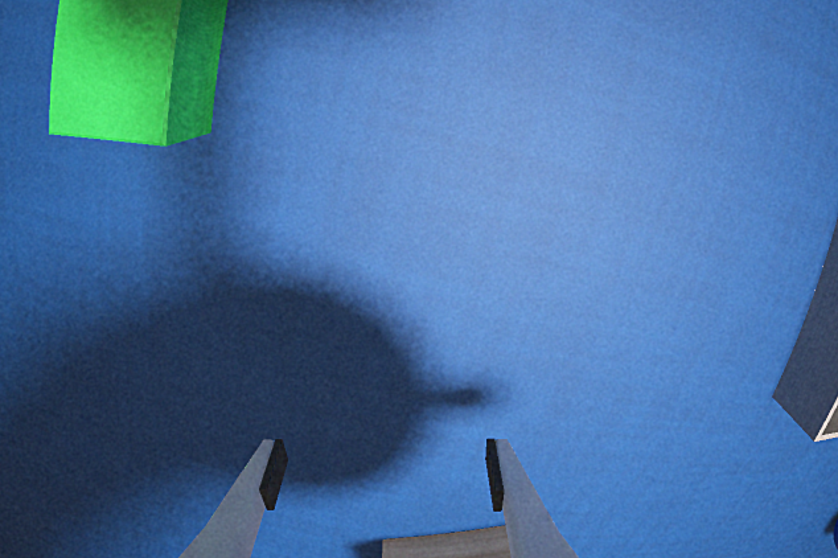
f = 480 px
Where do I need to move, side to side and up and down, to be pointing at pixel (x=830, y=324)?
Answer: Move 16.6 cm right and 2.5 cm up.
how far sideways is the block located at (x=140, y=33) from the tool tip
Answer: Just about 5.2 cm left.
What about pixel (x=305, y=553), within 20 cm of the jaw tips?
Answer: yes
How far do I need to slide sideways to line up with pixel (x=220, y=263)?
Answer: For pixel (x=220, y=263): 5.0 cm left.
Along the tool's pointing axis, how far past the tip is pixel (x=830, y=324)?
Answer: Roughly 1.3 cm ahead of the tips.
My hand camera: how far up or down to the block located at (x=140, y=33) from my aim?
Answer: Roughly 11.7 cm up.
